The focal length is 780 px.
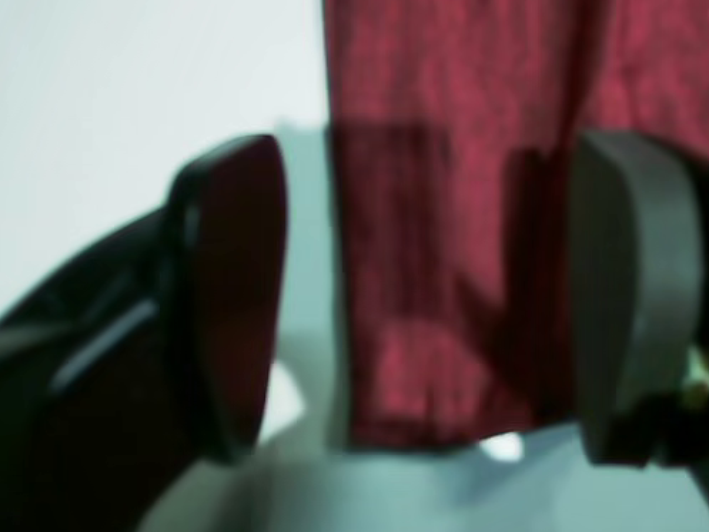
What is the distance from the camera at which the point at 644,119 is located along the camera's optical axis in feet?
0.527

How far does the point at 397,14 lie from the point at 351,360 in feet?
0.250

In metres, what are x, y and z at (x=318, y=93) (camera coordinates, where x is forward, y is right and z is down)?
(0.170, -0.007, -0.038)

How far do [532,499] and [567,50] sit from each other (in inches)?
3.79

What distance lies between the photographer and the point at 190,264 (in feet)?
0.281

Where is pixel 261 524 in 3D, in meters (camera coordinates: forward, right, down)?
(0.166, -0.018, 0.053)

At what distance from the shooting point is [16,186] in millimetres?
178

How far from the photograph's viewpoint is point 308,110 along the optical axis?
16.9cm

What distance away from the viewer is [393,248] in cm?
16.4

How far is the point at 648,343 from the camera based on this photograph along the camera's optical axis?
8.0 centimetres

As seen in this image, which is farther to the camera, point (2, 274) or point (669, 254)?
point (2, 274)

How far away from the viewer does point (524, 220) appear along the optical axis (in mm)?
162

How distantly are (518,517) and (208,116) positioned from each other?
10.7 centimetres

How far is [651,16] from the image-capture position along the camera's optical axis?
163 millimetres

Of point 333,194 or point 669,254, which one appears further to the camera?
point 333,194

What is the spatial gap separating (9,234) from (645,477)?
144 mm

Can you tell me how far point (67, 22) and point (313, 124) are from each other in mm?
61

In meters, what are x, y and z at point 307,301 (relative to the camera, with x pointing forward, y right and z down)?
(0.167, -0.009, 0.007)

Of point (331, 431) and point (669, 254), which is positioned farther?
point (331, 431)

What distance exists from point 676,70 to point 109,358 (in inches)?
5.32

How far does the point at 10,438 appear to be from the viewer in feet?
0.220
